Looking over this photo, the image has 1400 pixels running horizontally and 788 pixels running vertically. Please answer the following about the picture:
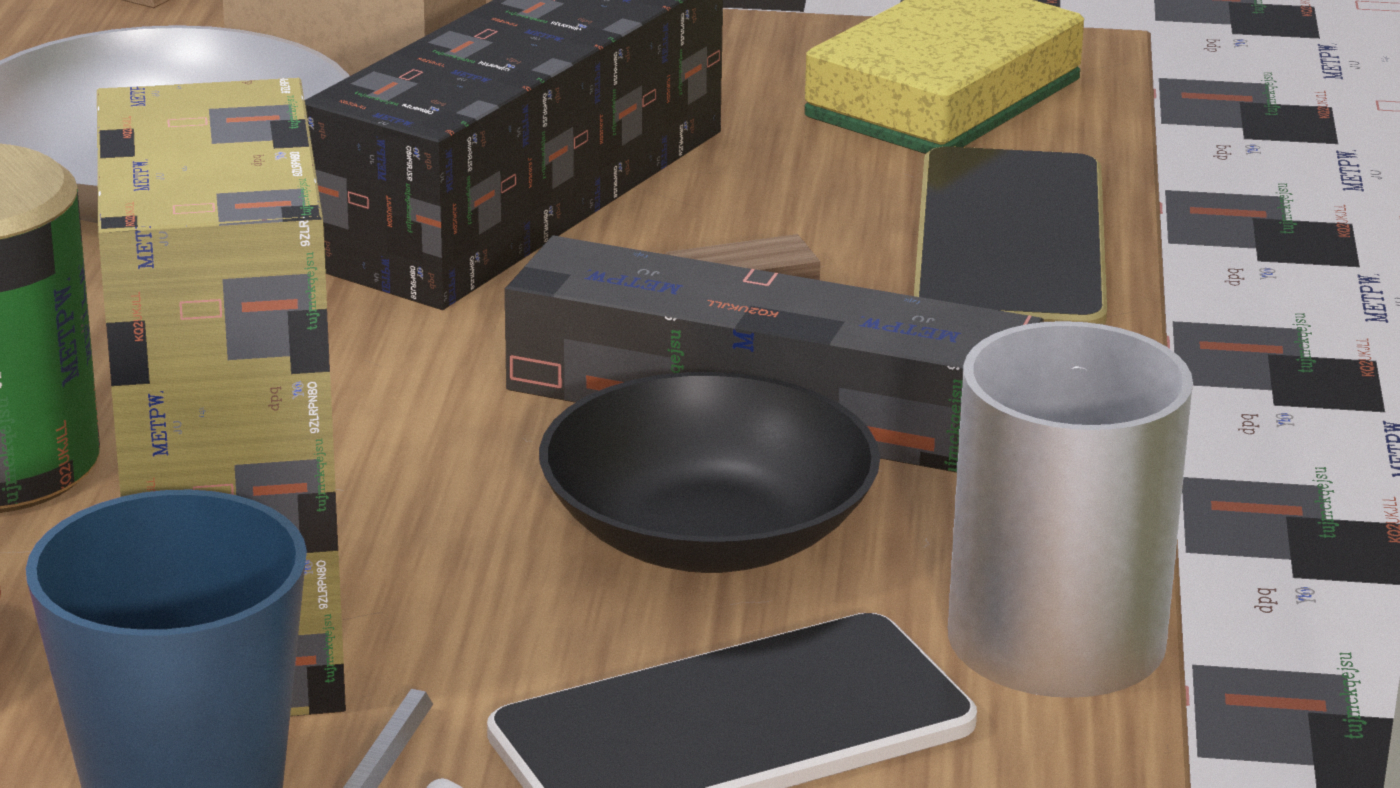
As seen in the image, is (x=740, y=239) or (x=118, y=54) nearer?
(x=740, y=239)

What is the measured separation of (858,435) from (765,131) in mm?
321

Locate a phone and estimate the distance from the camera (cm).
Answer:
(741, 714), 98.5 cm

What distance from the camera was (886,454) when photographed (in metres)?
1.139

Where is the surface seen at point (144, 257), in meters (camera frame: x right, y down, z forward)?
(-0.158, -0.039, 0.911)

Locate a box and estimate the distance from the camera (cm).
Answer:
[748, 328], 113.5 cm

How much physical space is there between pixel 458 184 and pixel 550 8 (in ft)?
0.425

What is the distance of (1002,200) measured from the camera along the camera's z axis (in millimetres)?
1314

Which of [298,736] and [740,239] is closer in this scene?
[298,736]

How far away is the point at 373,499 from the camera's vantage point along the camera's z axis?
111.2 cm

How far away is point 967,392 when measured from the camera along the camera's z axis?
98.9cm

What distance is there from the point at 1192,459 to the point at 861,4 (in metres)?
0.942

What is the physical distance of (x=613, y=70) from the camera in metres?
1.297

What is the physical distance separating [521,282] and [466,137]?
82 mm

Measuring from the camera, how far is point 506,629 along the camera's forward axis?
1.040 meters

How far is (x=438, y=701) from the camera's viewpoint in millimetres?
1003

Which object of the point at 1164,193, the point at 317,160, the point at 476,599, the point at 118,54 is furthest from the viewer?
the point at 1164,193

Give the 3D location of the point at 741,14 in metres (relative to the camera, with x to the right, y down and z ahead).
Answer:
(0.020, -0.179, 1.510)

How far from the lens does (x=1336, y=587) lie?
2.272 metres
